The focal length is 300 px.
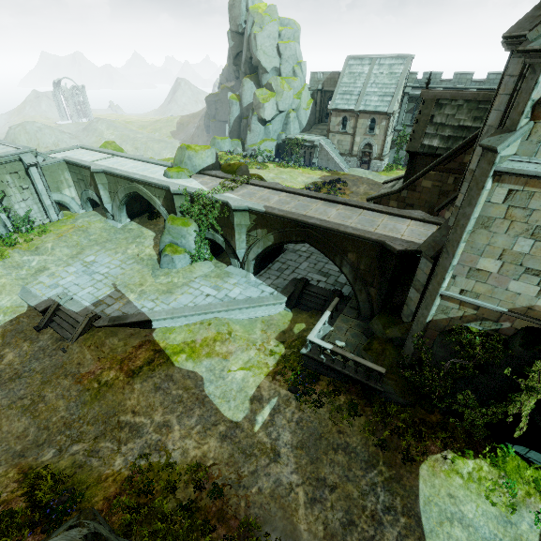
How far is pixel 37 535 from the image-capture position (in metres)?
9.14

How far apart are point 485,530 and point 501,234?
1004 cm

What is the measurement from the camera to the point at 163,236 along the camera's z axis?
2093 cm

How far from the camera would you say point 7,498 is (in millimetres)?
10214

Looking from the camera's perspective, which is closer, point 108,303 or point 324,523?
point 324,523

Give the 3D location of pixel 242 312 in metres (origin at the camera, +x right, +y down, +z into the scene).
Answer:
(-1.75, 2.59, 18.21)

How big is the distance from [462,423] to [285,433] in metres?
7.07

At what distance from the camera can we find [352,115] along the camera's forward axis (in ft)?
139

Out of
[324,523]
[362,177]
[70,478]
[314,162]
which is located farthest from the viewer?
[314,162]

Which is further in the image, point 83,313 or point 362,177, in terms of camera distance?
point 362,177

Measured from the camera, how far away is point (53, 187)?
2645 cm

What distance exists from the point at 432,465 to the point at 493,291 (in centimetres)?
701

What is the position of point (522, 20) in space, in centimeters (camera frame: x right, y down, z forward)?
(721, -717, 908)

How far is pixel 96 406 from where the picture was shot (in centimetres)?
1369

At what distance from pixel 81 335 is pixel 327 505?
47.6ft

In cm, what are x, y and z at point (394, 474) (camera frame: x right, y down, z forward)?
(469, 778, 1139)

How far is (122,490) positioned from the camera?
1064 centimetres

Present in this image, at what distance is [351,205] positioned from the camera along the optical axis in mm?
17972

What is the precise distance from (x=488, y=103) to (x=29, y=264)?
1222 inches

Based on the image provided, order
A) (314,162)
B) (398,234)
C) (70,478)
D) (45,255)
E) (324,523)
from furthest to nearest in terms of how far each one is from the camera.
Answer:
(314,162), (45,255), (398,234), (70,478), (324,523)

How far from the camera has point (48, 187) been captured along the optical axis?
25957mm

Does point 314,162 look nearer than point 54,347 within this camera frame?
No

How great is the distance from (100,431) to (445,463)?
14.4 m
